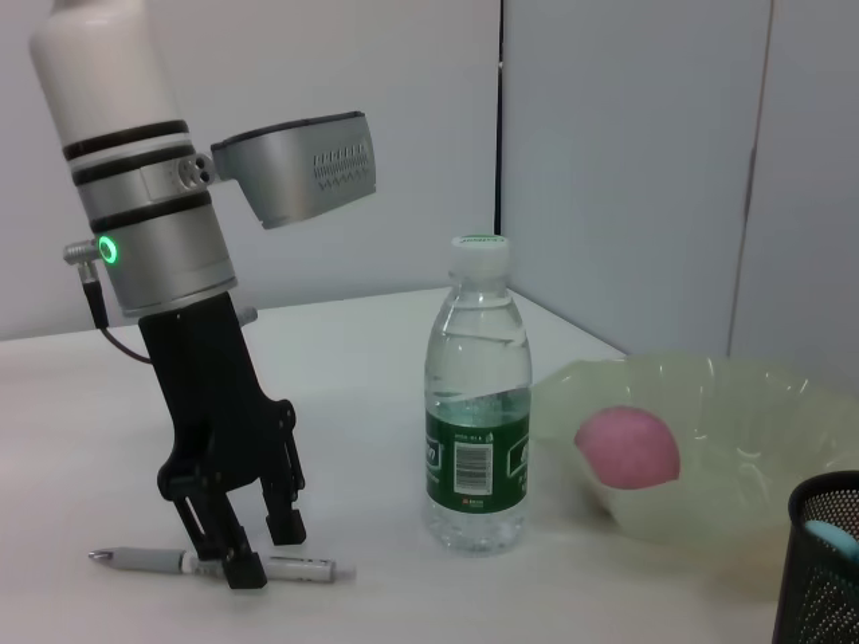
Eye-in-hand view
Range to the pen @ x=168, y=562? About 17.8 inches.
The bottle @ x=478, y=354 less wide than 4 inches? yep
Please report the distance between the lens and the bottle @ x=478, y=354. 16.9 inches, roughly.
What's the physical length of the bottle @ x=478, y=354? Best guess, 7.2 inches.
